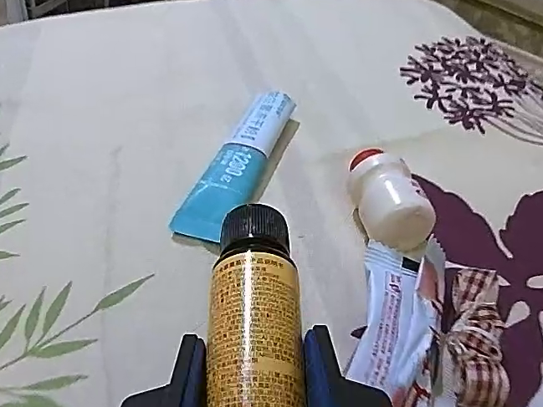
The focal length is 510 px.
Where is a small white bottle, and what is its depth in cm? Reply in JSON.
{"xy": [387, 197], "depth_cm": 17.7}
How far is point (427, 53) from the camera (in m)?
0.303
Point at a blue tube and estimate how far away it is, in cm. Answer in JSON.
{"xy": [239, 172], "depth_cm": 20.4}
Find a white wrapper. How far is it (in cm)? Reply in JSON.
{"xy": [394, 323], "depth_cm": 14.8}
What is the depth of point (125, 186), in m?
0.209
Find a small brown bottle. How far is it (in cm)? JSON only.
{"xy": [252, 331], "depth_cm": 11.3}
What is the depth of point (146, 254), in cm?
18.4
